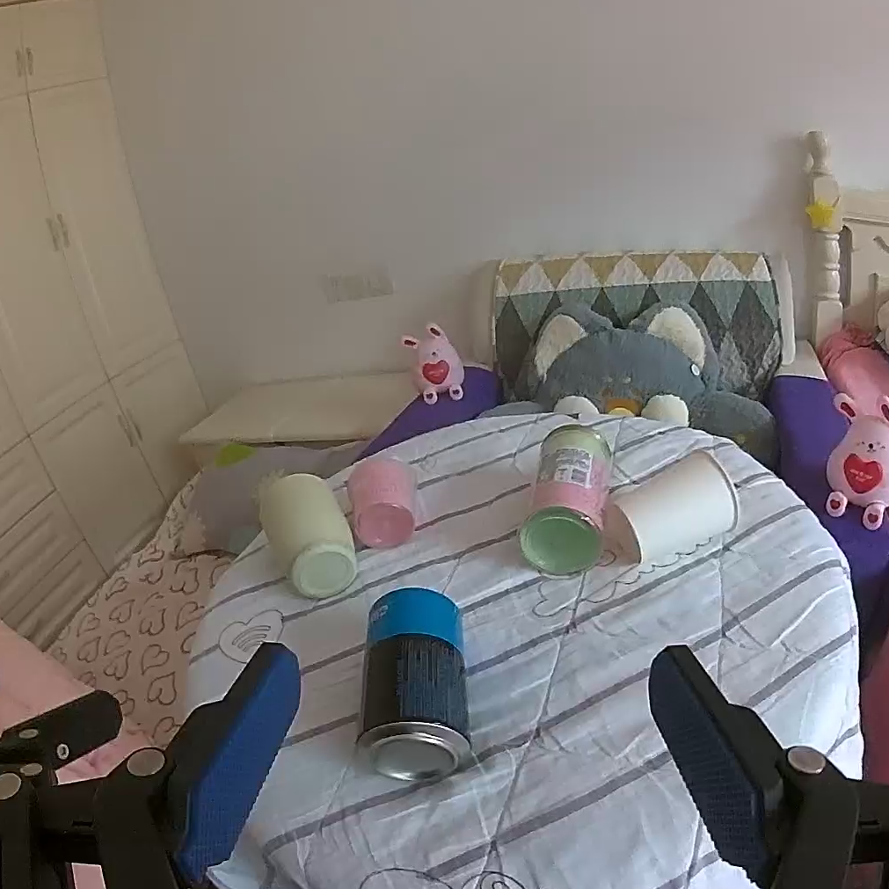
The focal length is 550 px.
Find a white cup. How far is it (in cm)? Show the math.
Pixel: (684, 506)
Opposite edges: (653, 476), (689, 547)
Apparent span = √((689 - 653)² + (547 - 476)²) = 80 px
True span ≈ 6.2 cm
Distance from the camera = focal length · true span / apparent span = 550 · 6.2 / 80 = 42.6 cm
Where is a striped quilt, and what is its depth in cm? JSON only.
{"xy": [562, 863], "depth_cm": 23.6}
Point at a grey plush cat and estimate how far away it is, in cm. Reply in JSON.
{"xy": [655, 370], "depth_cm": 100.6}
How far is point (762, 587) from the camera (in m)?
0.36
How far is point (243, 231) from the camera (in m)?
1.56
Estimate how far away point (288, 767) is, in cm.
31.8
